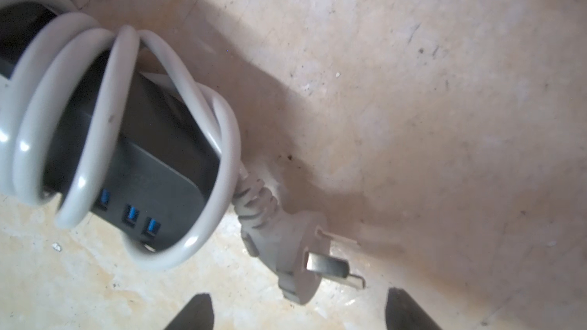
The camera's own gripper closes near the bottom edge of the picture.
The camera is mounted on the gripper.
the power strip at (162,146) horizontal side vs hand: left
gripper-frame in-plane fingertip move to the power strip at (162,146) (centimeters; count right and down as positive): (-5, -5)
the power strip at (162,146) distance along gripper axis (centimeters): 2
